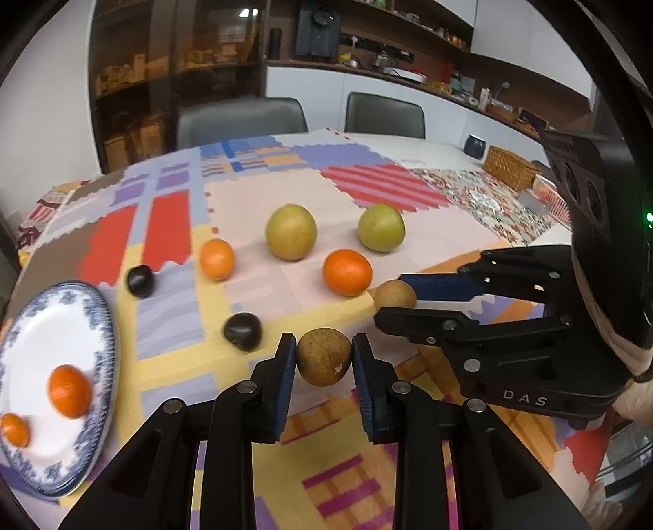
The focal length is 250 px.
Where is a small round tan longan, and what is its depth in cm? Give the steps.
Position in the image: (323, 350)
Edge pixels: (323, 327), (323, 386)
Apparent size = 386 − 327 = 59 px
Physical size ≈ 2.9 cm
Depth = focal length × physical size / apparent size = 250 × 2.9 / 59 = 12.3 cm
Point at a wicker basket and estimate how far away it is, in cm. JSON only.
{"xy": [506, 166], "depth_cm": 57.5}
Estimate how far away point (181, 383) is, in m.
0.14
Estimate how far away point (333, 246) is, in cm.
25.9
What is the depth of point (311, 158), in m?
0.45
